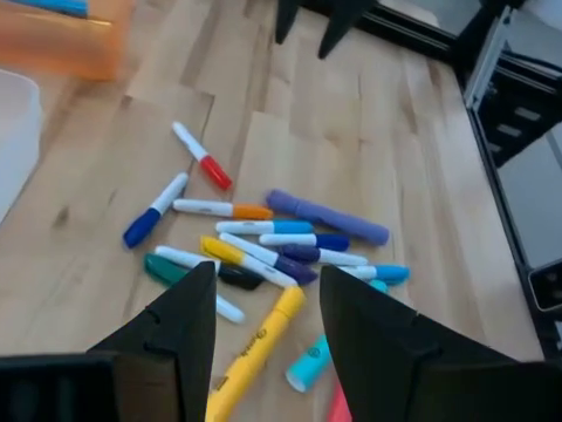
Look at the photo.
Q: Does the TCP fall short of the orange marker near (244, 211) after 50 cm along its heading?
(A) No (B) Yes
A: A
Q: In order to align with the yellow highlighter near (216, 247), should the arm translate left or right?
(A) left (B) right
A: A
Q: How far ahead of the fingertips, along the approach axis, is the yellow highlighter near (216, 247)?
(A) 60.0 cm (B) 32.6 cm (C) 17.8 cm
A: C
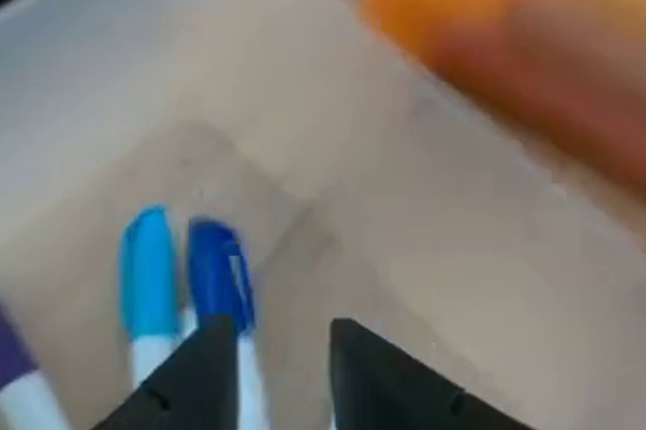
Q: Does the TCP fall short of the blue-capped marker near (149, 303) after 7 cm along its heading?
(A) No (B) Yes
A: A
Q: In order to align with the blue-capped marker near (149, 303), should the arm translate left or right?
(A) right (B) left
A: B
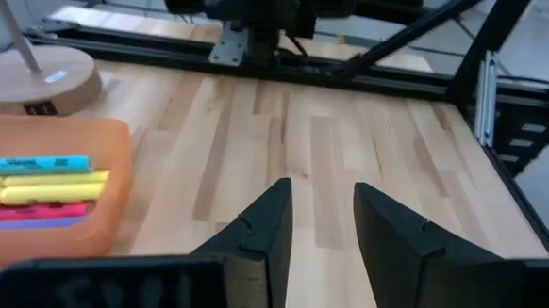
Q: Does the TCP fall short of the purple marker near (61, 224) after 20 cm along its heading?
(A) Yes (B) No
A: B
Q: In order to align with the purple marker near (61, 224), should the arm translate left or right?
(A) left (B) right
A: A
